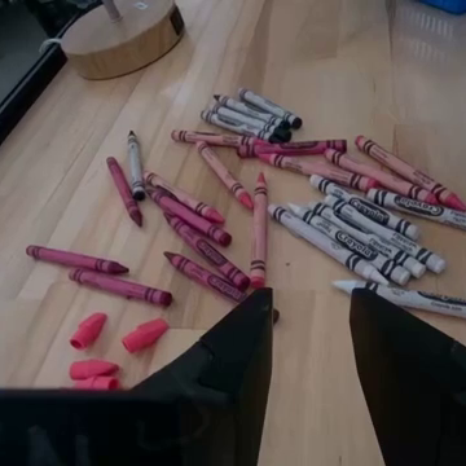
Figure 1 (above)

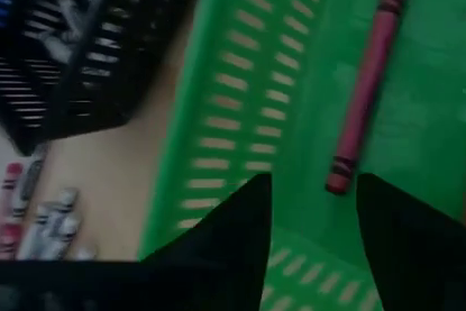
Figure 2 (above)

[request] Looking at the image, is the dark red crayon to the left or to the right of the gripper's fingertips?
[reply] Right
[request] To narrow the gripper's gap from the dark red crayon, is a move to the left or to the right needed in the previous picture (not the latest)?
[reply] Left
